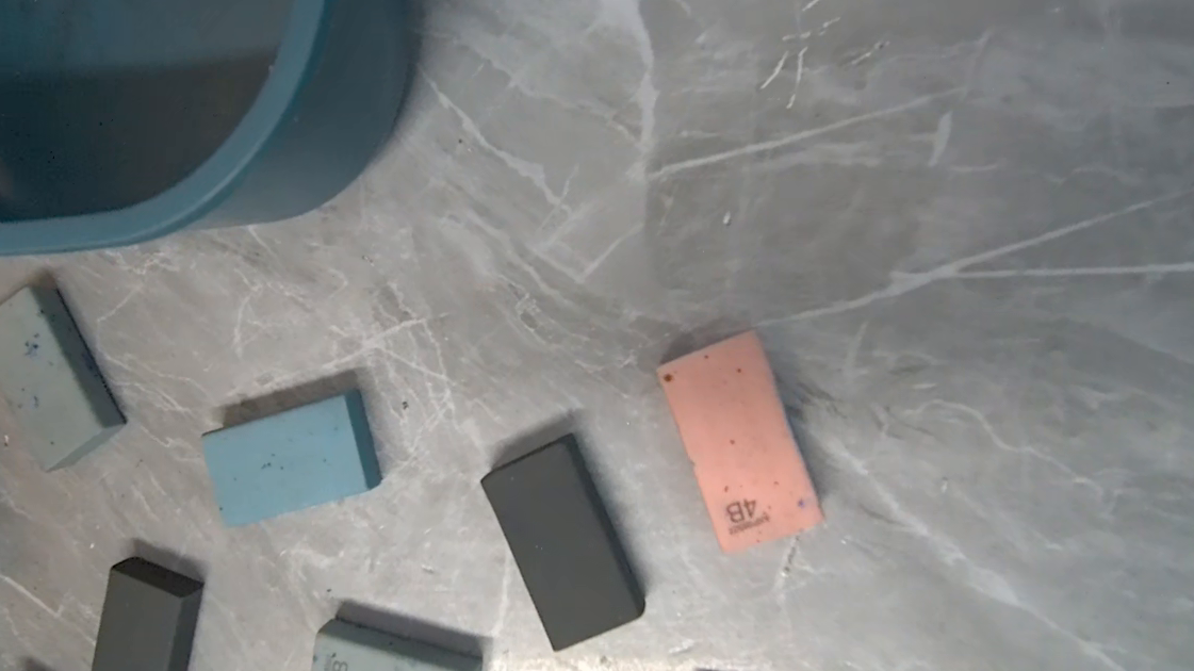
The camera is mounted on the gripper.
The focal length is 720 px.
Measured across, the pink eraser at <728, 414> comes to 2.3 cm.
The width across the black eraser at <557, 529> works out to 2.5 cm.
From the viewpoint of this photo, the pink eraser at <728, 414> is 16.7 cm away.
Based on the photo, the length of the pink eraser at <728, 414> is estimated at 4.4 cm.
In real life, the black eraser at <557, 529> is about 4.5 cm long.
